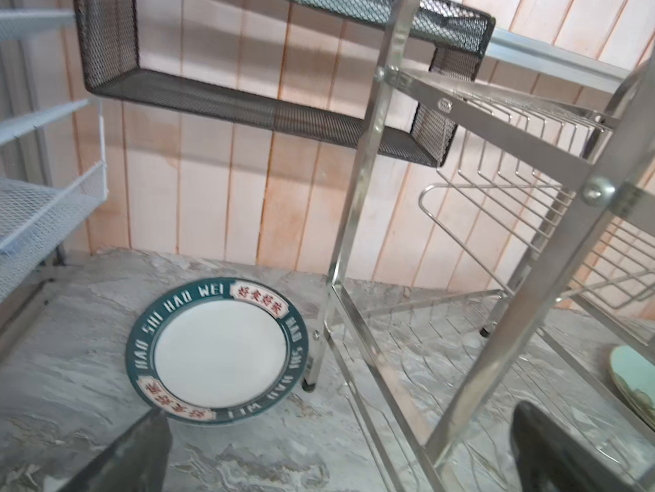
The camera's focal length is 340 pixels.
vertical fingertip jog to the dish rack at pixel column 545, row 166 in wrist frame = 4.1 centimetres up.
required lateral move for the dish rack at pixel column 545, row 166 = Right.
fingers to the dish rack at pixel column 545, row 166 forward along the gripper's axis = 8.1 centimetres.
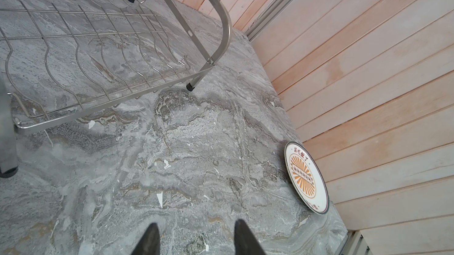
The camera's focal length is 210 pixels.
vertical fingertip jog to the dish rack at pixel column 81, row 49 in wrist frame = 2.9 centimetres up.
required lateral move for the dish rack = Left.
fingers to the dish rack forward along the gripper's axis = 25.9 centimetres.
